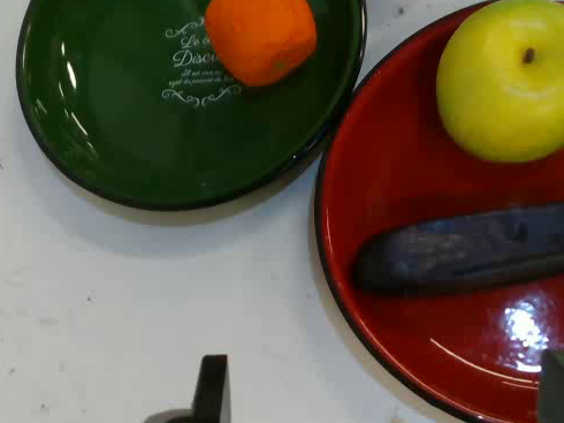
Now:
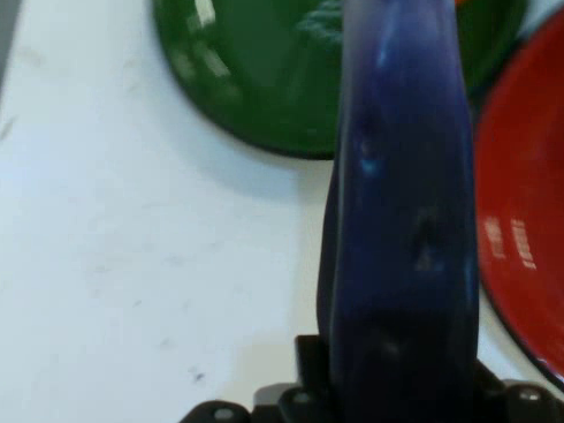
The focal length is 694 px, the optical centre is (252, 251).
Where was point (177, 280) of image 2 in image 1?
[52, 344]
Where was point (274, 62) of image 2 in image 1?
[139, 128]
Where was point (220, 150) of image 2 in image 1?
[91, 213]
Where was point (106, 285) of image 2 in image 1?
out of view
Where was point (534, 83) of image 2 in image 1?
[369, 127]
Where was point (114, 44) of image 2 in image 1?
out of view
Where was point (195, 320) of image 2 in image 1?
[71, 383]
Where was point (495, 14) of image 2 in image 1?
[332, 73]
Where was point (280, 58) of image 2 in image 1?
[144, 124]
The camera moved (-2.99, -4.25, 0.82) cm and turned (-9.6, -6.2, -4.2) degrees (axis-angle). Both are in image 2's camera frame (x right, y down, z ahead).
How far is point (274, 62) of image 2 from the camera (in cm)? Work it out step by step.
In image 1: (139, 128)
Lens distortion: small
Corrected for the turn = (139, 128) rotated by (9.6, 6.2, 4.2) degrees = (226, 0)
Shift in y = 0 - 62 = -62 px
Pixels from centre = 0 - 251 = -251 px
Depth = (focal length · move down - pixels from centre · move ahead) / shift = (694 · (-4.25) - (-251) · 0.82) / (-62) = (-2949.5 - (-205.82)) / (-62) = -2743.68 / (-62) = 44.3 cm
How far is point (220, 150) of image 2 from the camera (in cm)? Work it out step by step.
In image 1: (91, 213)
Lens distortion: small
Corrected for the turn = (91, 213) rotated by (9.6, 6.2, 4.2) degrees = (173, 87)
Shift in y = 87 - 150 = -63 px
Pixels from centre = 87 - 251 = -164 px
Depth = (focal length · move down - pixels from centre · move ahead) / shift = (694 · (-4.25) - (-164) · 0.82) / (-63) = (-2949.5 - (-134.48)) / (-63) = -2815.02 / (-63) = 44.7 cm
